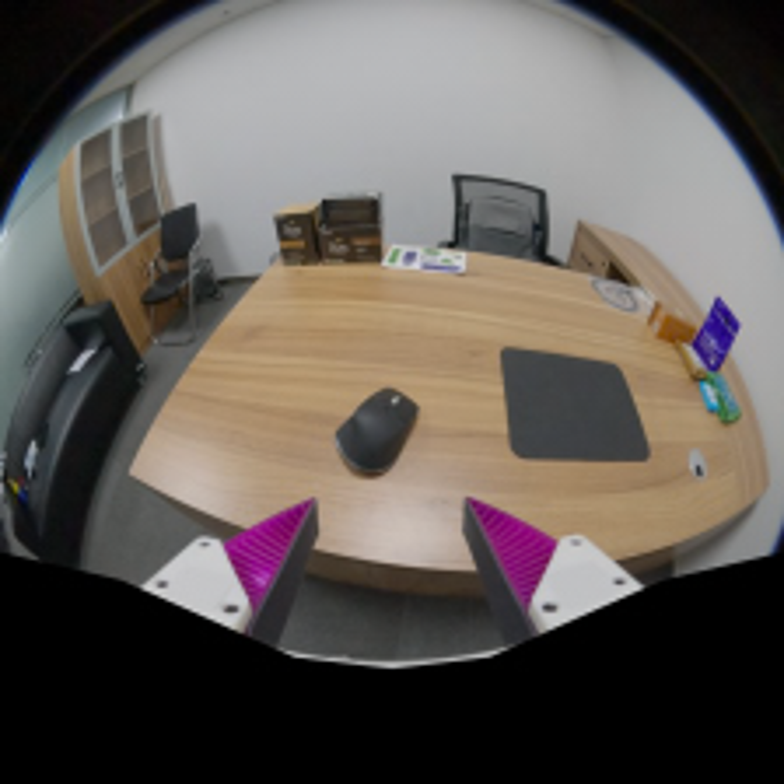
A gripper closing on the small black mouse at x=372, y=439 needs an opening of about 6.0 cm.
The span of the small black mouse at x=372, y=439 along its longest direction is 10.7 cm.
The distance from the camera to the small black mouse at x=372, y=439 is 33.6 cm.
